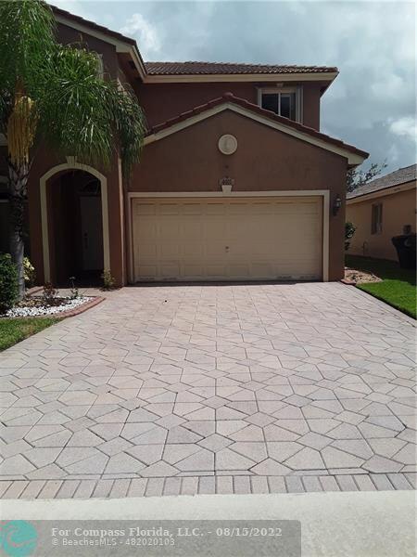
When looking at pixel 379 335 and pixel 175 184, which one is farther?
pixel 175 184

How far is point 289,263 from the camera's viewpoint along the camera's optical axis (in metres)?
12.7

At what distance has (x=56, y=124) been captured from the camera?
8.12m

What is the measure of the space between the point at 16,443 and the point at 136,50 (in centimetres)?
1164

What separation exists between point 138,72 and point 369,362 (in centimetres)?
1221

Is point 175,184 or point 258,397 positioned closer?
point 258,397

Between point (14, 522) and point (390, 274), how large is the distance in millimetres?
13492

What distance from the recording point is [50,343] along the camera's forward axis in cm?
639

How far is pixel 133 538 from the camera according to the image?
244 cm

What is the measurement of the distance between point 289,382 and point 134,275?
8.59 metres

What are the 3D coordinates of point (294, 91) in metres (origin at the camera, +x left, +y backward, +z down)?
(-3.18, -15.14, -6.93)

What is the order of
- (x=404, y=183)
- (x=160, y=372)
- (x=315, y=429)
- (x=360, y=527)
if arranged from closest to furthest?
(x=360, y=527) < (x=315, y=429) < (x=160, y=372) < (x=404, y=183)

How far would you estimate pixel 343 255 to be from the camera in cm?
1256

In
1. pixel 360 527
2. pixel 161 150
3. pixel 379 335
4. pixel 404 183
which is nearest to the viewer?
pixel 360 527

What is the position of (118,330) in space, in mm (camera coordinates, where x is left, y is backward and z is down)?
(1601, -7227, 911)

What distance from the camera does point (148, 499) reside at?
2.76 meters

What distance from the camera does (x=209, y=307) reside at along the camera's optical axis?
899cm

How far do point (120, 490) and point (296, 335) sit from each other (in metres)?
4.44

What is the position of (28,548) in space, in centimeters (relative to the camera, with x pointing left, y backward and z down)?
(105, -238, 157)

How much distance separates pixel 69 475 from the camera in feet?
9.96

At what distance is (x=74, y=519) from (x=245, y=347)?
3801 mm

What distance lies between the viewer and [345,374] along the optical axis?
16.3 feet
